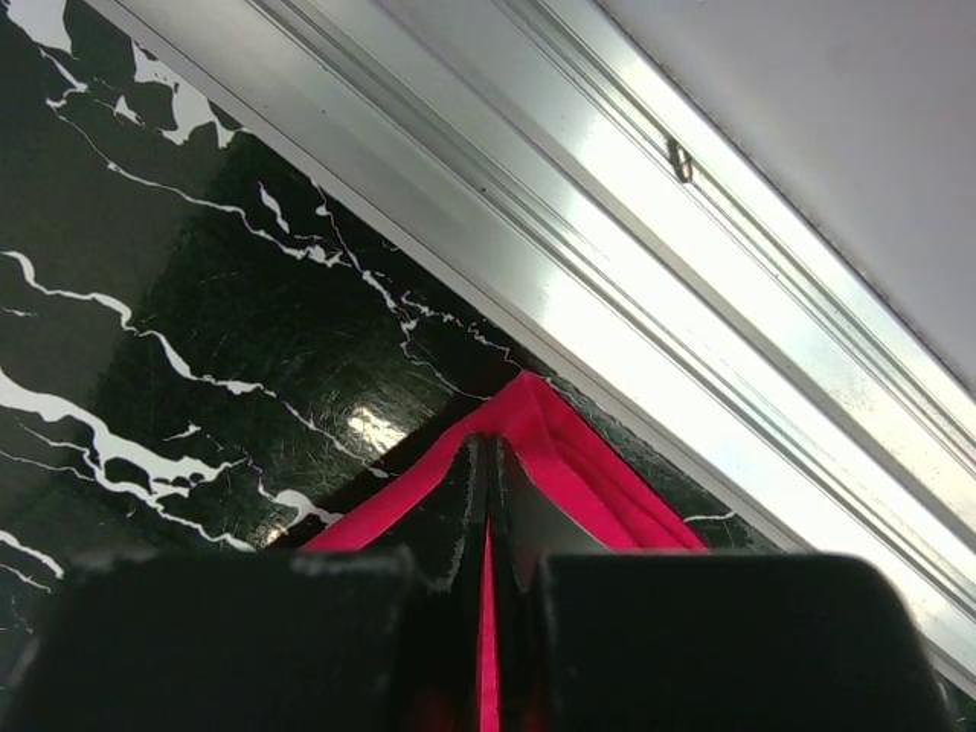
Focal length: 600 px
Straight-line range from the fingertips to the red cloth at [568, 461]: 2.5 cm.
